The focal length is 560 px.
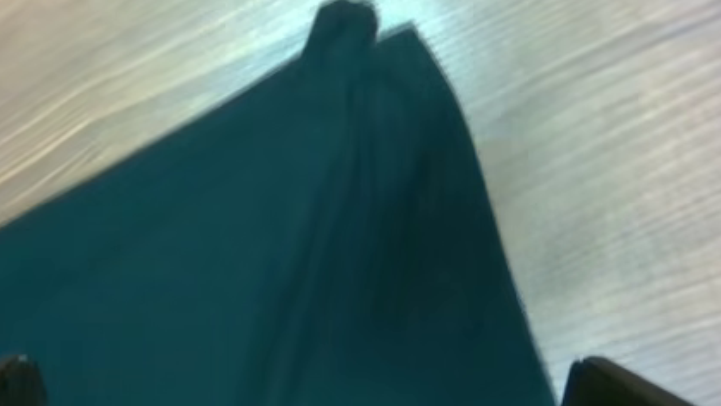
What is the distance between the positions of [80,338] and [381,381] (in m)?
0.206

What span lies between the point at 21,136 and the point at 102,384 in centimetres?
17.9

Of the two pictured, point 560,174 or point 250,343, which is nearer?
point 560,174

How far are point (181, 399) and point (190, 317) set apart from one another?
57 millimetres

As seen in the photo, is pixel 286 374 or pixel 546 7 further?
pixel 286 374

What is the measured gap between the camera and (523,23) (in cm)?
32.5

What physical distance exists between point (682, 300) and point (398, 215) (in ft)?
0.541

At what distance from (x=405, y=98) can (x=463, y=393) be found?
0.596 feet

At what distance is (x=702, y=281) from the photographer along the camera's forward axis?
33.3cm

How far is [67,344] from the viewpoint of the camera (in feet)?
1.213

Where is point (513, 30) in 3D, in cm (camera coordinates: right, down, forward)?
(8.7, -9.9, 32.5)

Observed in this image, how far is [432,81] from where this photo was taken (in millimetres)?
332

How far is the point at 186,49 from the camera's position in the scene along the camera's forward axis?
34.3 cm

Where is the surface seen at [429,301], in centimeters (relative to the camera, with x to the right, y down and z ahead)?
(4.1, 6.0, 34.7)

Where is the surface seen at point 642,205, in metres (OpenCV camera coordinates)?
(0.157, 0.001, 0.331)

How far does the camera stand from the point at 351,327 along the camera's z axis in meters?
0.353

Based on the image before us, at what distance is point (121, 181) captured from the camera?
35.4 centimetres

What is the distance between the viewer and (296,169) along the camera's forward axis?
0.345m

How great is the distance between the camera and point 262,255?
0.352 meters

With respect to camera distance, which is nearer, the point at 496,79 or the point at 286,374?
the point at 496,79

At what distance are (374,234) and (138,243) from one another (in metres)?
0.155
